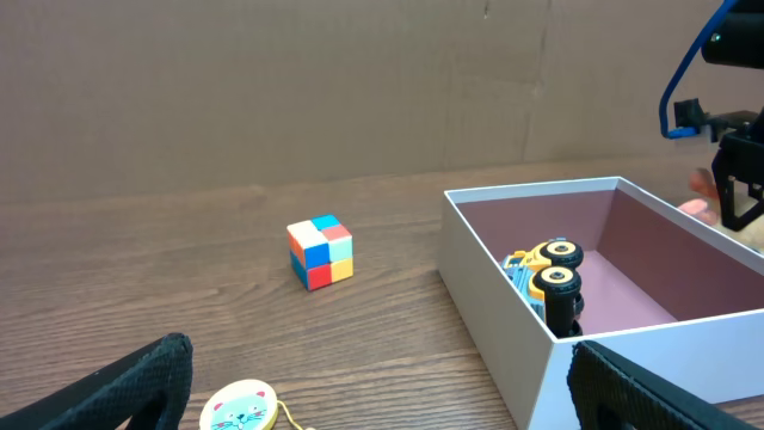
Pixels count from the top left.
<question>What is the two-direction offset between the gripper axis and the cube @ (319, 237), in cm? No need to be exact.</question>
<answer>Left 6 cm / down 11 cm.</answer>
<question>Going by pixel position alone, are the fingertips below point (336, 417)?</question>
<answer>No.</answer>
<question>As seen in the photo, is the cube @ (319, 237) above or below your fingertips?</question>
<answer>Above.</answer>
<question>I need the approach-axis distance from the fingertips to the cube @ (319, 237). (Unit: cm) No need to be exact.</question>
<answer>25 cm.</answer>
